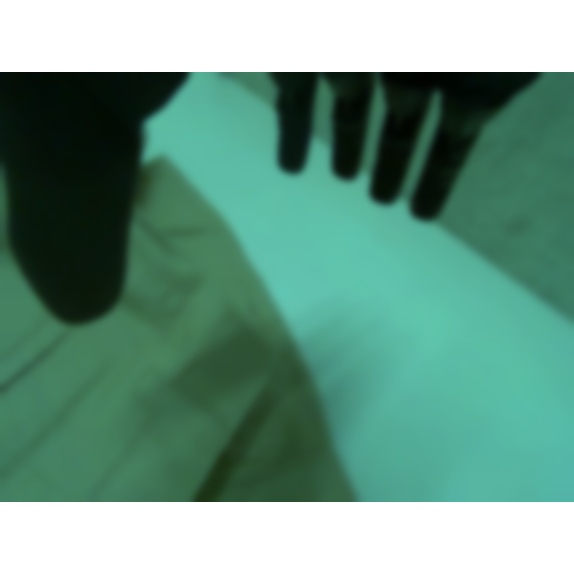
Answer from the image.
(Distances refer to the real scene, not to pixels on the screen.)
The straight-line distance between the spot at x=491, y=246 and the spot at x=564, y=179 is 13 cm.
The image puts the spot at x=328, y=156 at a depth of 71 cm.
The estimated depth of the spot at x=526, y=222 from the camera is 54 cm.
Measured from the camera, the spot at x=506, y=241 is 57 cm away.
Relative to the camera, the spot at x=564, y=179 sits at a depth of 50 cm.
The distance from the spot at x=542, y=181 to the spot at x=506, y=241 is 10 cm.
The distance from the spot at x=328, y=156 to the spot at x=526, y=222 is 37 cm.
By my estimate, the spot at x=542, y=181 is 52 cm from the camera.
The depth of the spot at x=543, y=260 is 54 cm.
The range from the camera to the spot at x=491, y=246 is 59 cm.
